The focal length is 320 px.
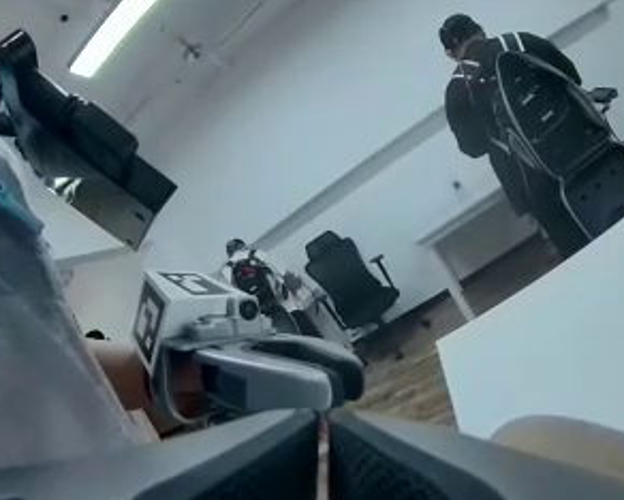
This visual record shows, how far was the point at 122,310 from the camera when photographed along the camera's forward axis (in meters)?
3.280

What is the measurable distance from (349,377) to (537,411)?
21.9cm

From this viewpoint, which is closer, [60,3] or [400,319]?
[60,3]

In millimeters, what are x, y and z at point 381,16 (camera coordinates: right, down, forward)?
(587, -2021, 2383)

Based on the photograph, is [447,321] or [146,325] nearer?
[146,325]

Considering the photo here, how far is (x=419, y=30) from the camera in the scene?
2.336 m

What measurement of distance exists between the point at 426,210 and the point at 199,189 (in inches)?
85.26

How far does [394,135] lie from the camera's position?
101.51 inches

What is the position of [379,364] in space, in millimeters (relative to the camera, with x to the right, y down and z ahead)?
(519, 889, 2390)

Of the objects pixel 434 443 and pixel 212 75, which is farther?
pixel 212 75

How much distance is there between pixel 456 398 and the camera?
0.354 m

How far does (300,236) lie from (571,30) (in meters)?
3.113

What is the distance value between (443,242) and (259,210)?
1.695 meters

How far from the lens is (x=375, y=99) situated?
255.4 cm

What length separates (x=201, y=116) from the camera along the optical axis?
295.7cm

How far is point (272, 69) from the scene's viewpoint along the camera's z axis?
2.708m

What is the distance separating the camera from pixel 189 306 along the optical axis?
233 mm
